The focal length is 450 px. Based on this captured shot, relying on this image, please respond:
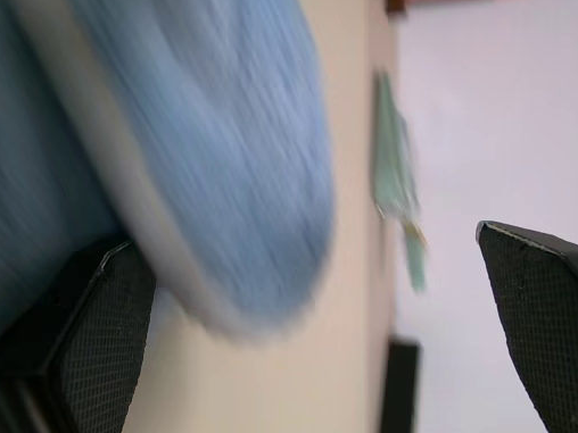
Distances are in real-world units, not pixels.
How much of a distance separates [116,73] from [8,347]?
0.040 m

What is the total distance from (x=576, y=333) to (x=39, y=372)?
7.6 centimetres

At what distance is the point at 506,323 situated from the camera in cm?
9.1

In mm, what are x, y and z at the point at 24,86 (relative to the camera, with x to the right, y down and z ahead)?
(-39, -19, 64)

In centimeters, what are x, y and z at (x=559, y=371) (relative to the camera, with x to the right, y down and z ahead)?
(4.4, 2.5, 7.3)

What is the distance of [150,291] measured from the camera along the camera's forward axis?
79 mm

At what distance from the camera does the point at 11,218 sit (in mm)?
66

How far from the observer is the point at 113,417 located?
0.227 feet

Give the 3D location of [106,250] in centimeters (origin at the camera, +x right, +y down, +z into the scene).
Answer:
(-2.9, 0.5, 7.0)

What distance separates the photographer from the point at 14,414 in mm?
53

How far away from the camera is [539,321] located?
79 millimetres

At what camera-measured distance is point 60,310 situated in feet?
0.197

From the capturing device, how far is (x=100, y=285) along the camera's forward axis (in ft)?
0.214

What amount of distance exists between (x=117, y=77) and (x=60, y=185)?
0.020m

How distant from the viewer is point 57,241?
72 mm
